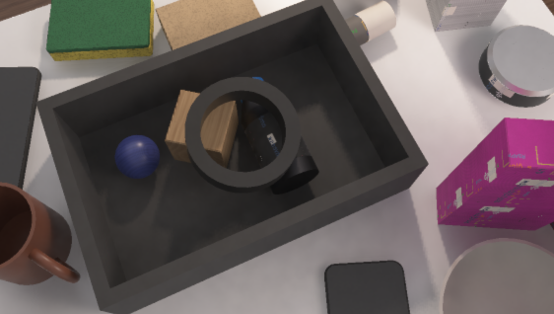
Q: Please report the distance between the lens and pixel column 188, row 165. Measure in cm. Roughly is fine. Return JSON.
A: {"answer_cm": 55}
Q: Give the depth of the bowl located at column 517, row 309 relative to the camera. Measure in cm. Roughly is fine. Return JSON.
A: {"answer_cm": 50}
Q: depth check: the sponge located at column 101, row 26 vs pixel column 517, row 120, which is farther
Return JSON.
A: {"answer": "sponge located at column 101, row 26"}
Q: What is the depth value of pixel column 523, row 238 (cm)? Roughly is fine. Return JSON.
A: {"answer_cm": 53}
Q: how far apart the bowl located at column 517, row 309 and the sponge located at column 101, row 26
Measure in cm. Roughly is fine. Return JSON.
A: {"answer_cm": 50}
Q: What's the depth to pixel column 118, row 155 (cm)? Roughly is fine. Return JSON.
A: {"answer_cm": 52}
